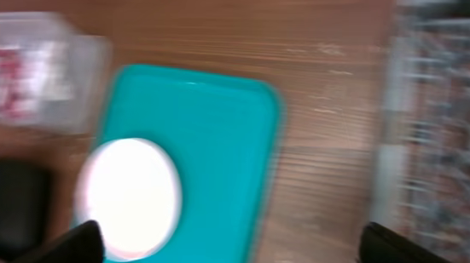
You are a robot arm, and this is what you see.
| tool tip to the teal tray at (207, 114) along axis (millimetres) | 322 |
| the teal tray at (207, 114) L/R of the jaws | left |
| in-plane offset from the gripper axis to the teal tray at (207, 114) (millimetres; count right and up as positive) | -37, -74 |
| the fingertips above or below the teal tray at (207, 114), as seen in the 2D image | below |
